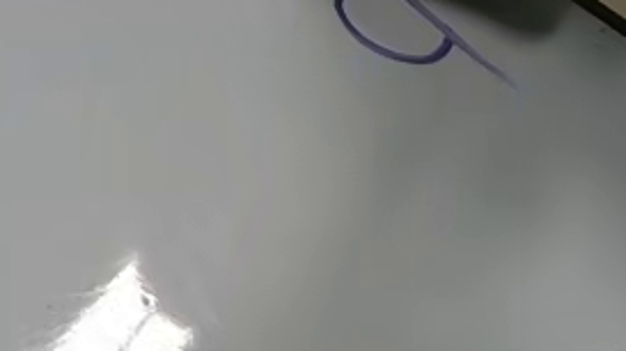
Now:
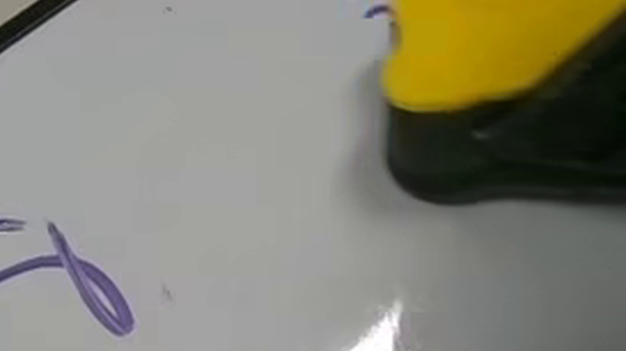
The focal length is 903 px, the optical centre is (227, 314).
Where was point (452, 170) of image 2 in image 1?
moved
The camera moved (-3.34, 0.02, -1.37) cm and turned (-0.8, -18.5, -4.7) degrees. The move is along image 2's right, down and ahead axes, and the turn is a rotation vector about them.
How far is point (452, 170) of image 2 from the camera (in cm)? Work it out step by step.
In image 1: it moved, so can't triangulate
Estimated depth ≈ 14.3 cm
